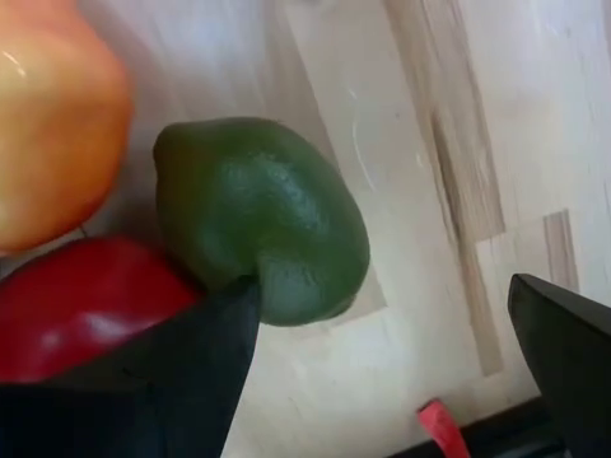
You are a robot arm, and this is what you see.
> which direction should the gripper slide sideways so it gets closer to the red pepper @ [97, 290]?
Left
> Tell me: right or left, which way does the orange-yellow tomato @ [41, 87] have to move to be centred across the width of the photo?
Right
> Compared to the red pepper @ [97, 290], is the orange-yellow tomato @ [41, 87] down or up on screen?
Up
